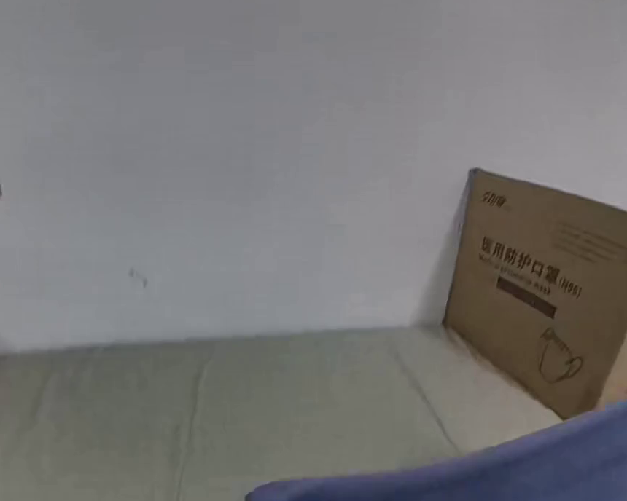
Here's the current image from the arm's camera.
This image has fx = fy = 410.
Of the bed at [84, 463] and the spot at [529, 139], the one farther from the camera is the spot at [529, 139].
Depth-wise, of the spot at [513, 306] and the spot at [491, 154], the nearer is the spot at [513, 306].
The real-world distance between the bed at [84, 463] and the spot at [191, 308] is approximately 20 inches.
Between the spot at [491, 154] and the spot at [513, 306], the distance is 19 inches.
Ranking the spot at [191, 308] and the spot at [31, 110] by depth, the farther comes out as the spot at [191, 308].
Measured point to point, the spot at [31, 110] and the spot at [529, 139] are 55 inches apart.
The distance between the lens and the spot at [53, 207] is 32 inches.
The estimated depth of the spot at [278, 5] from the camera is 35 inches.
